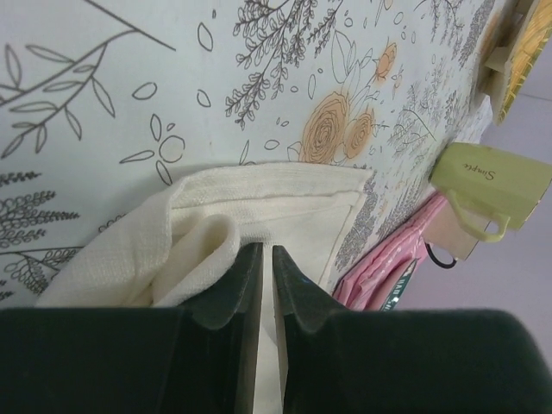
[INFO] point column 191, row 117 camera distance (cm): 9.1
[INFO] distance from camera to point column 72, row 153 (cm): 7.1
[INFO] which farther point column 278, row 147 vs point column 454, row 198: point column 454, row 198
[INFO] point column 510, row 301 depth (from camera) (cm): 72.8
[INFO] range to point column 303, row 222 (cm): 17.9
